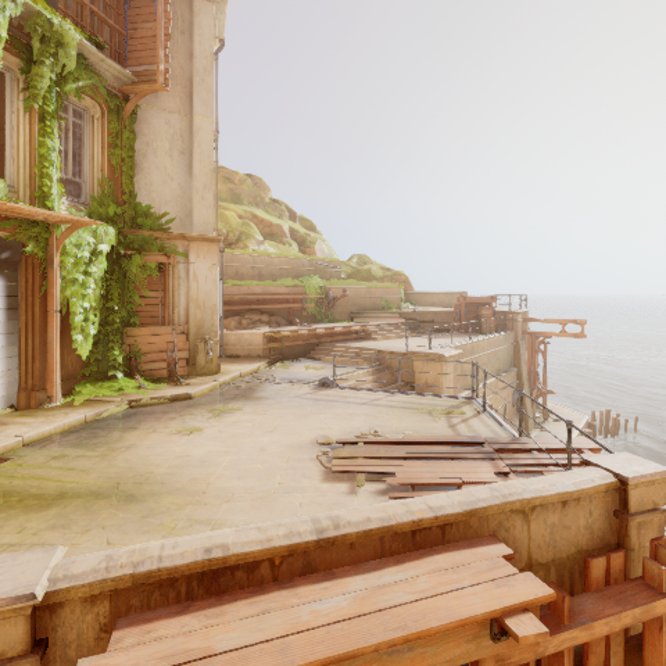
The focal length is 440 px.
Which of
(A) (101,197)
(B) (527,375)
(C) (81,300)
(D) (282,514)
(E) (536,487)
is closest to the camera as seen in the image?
(E) (536,487)

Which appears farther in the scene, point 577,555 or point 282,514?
point 282,514

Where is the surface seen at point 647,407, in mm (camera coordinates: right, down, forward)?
(28978, 6707, 39850)

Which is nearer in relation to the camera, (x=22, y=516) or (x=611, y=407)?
(x=22, y=516)

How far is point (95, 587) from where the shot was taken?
118 inches

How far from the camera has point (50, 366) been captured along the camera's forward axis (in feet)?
36.7

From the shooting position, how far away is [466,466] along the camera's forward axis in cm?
721

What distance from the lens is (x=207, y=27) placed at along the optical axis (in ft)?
46.0

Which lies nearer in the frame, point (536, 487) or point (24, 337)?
point (536, 487)

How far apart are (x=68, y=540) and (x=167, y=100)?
505 inches

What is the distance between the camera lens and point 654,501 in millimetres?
4253

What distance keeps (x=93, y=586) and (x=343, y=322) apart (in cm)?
2081

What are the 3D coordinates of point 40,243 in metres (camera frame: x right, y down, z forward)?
(-6.83, -2.16, 10.75)

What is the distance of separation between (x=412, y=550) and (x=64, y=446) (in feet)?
25.3

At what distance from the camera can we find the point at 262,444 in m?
8.78

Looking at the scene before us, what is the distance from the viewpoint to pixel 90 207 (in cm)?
1228

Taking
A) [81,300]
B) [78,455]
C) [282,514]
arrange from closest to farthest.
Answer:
[282,514] → [78,455] → [81,300]

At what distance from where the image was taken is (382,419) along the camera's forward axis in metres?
10.3

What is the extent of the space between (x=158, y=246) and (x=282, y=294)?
8676 millimetres

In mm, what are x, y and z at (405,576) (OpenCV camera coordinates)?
(522, 1679, 3250)

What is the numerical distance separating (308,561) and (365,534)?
448 millimetres

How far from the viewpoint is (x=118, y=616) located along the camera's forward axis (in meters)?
2.98

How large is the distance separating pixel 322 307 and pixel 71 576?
20.7 m
